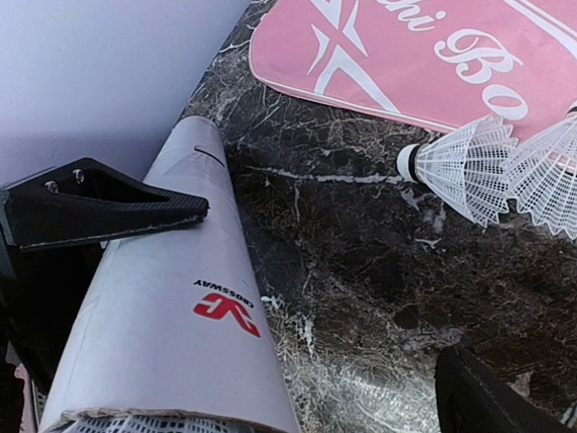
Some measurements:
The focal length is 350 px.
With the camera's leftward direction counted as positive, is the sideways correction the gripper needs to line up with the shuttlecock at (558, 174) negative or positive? negative
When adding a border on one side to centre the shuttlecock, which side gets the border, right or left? right
